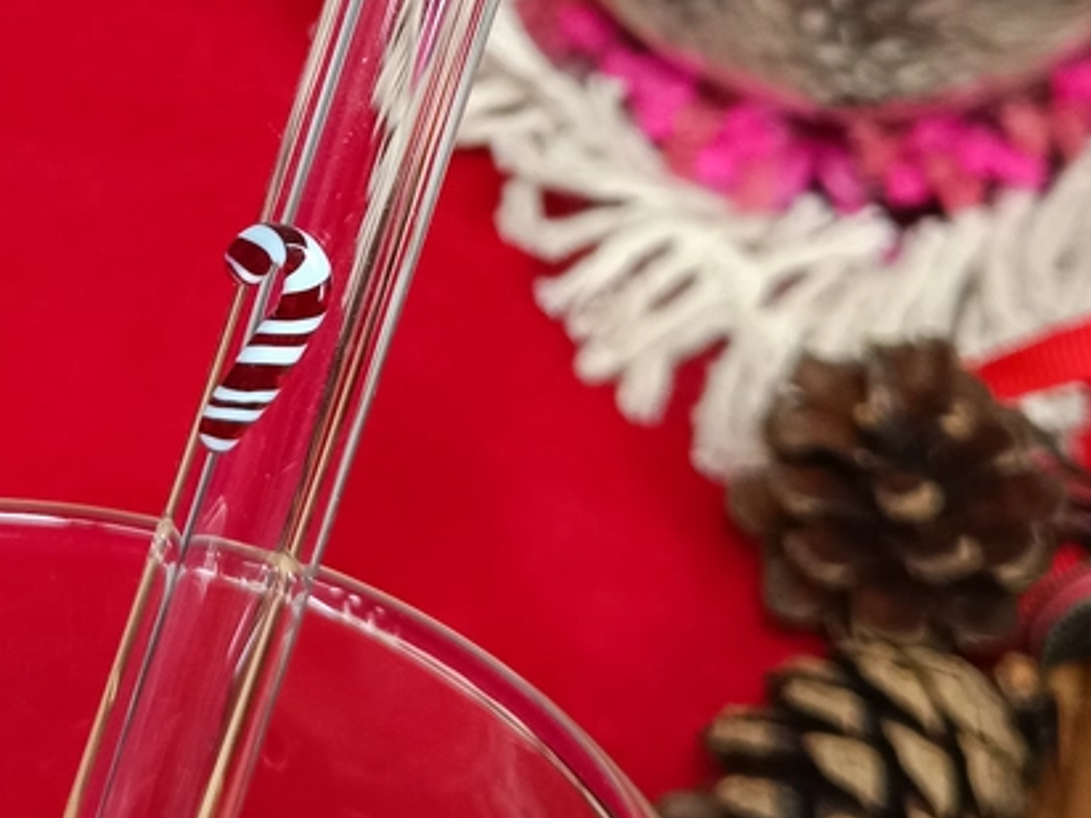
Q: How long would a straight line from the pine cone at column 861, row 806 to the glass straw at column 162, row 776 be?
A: 8.0 centimeters
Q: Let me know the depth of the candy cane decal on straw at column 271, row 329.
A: 21.3 centimeters
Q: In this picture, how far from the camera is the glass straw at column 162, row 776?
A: 22.8 centimeters
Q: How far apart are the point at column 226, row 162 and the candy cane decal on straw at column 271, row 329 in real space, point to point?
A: 15.6 centimeters
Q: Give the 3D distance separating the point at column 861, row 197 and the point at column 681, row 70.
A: 2.5 centimeters
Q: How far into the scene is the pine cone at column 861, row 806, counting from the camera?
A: 28.6 centimeters
